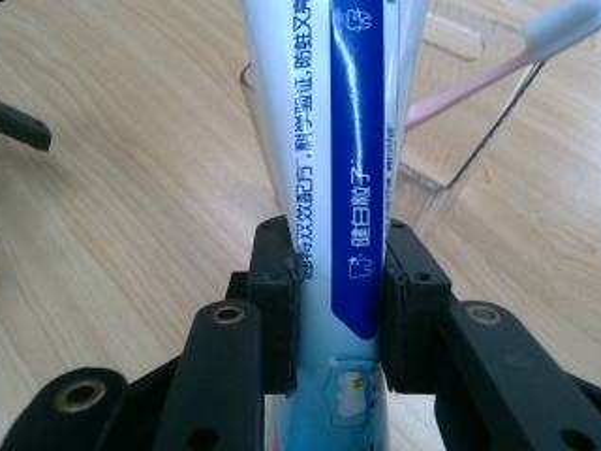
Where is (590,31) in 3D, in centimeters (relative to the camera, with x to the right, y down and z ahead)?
(11.1, -7.5, 15.7)

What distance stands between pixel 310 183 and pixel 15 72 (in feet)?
1.336

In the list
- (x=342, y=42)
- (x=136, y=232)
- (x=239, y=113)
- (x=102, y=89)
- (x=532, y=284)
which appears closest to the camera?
(x=342, y=42)

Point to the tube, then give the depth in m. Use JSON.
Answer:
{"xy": [348, 141], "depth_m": 0.076}

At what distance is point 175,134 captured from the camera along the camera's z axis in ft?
1.035

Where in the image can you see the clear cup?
(449, 141)

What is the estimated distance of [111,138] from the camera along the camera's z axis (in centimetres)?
31.8

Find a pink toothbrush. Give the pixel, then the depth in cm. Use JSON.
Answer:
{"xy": [545, 44], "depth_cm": 16.4}

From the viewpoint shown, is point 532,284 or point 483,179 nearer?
point 532,284

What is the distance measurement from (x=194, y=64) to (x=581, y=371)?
1.155ft

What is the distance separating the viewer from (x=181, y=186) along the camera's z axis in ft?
0.956

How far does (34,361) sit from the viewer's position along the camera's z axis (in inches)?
9.34

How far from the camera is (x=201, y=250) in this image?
26.6 cm

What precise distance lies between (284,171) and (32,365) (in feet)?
0.781

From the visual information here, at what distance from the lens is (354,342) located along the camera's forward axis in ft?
0.271

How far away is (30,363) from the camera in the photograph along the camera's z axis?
237 millimetres

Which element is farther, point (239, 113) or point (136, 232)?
point (239, 113)

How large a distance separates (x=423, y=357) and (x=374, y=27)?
0.062 meters

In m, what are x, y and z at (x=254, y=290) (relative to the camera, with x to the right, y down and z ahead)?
(-0.008, 0.012, 0.074)

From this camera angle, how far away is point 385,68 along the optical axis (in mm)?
75
